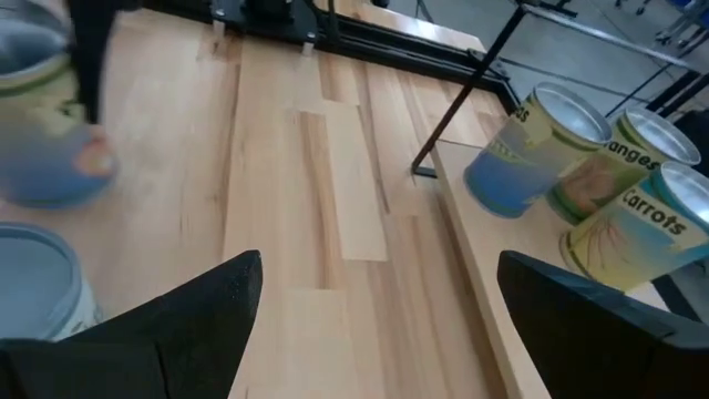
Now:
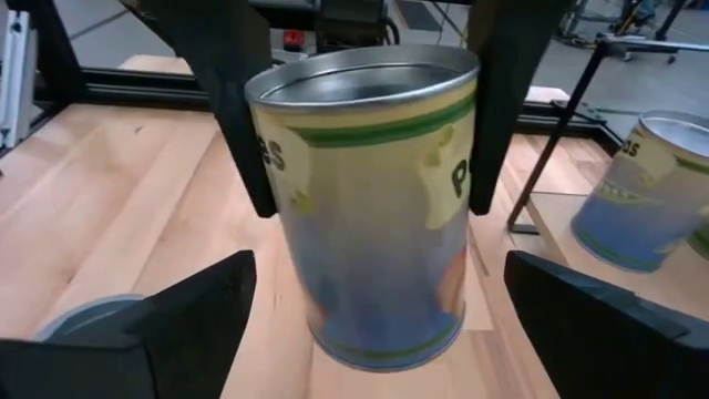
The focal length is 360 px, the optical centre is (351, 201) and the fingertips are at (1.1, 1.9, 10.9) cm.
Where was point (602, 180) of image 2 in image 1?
[495, 138]
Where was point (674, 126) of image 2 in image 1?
[556, 99]
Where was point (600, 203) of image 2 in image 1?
[490, 158]
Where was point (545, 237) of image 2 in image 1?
[442, 182]
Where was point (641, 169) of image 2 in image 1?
[526, 133]
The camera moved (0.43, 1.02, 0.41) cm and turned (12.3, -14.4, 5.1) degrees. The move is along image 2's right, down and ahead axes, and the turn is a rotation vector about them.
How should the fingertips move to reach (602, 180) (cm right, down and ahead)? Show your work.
Same point in image 1: (495, 138)
Lens distortion: small
Corrected for the turn = (495, 138) rotated by (-12.3, 14.4, -5.1) degrees = (606, 194)
Shift in y = 194 - 180 = 14 px
Pixels from centre = 194 - 201 = -7 px
Depth = (focal length * move down - pixels from centre * move ahead) / shift = (360 * 1.02 - (-7) * 0.41) / 14 = (367.2 - (-2.87)) / 14 = 370.07 / 14 = 26.4 cm
Right of the camera ~ 18.6 cm
Down from the camera ~ -1.6 cm
Offset = (right, down, depth) - fingertips = (18.6, -1.6, 26.4) - (1.1, 1.9, 10.9) = (17.5, -3.5, 15.5) cm
Between the fingers? no
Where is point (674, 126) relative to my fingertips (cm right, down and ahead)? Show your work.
Same point in image 1: (556, 99)
Lens distortion: small
Corrected for the turn = (556, 99) rotated by (-12.3, 14.4, -5.1) degrees = (676, 143)
Shift in y = 143 - 126 = 17 px
Pixels from centre = 143 - 201 = -58 px
Depth = (focal length * move down - pixels from centre * move ahead) / shift = (360 * 1.02 - (-58) * 0.41) / 17 = (367.2 - (-23.78)) / 17 = 390.98 / 17 = 23.0 cm
Right of the camera ~ 20.9 cm
Down from the camera ~ -4.8 cm
Offset = (right, down, depth) - fingertips = (20.9, -4.8, 23.0) - (1.1, 1.9, 10.9) = (19.8, -6.7, 12.1) cm
Between the fingers? no
